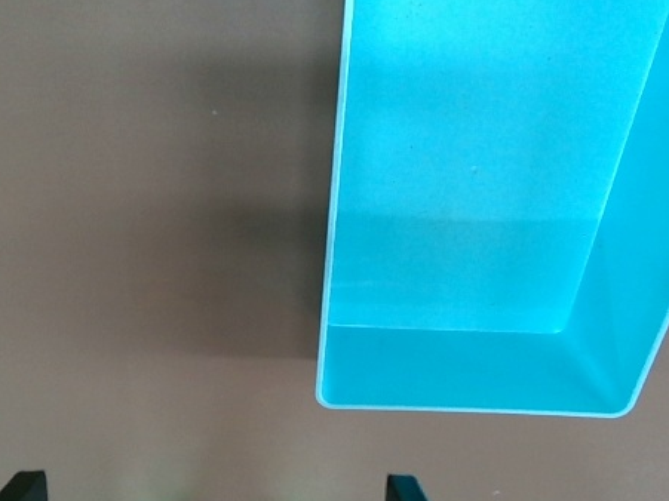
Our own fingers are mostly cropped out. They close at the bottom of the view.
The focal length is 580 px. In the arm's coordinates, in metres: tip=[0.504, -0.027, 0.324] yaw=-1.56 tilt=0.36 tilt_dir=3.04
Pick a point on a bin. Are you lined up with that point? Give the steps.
Bin: pixel (450, 368)
Where the gripper would land: (258, 169)
Offset right in the picture ≈ 0.159 m
Offset up in the picture ≈ -0.156 m
Picture right, in the arm's axes = (cos(yaw), sin(yaw)) = (cos(-1.56), sin(-1.56)) = (0.011, -1.000)
Picture up, in the arm's axes = (-sin(yaw), cos(yaw)) = (1.000, 0.011)
Move = offset right * picture right + offset up * picture up = 0.159 * (0.011, -1.000) + (-0.156) * (1.000, 0.011) = (-0.154, -0.161) m
Goal = tip + move = (0.504, -0.027) + (-0.154, -0.161) = (0.350, -0.188) m
Distance to move = sqrt((-0.154)^2 + (-0.161)^2) = 0.223 m
Lined up (within 0.02 m)? 0.223 >= 0.02, so no
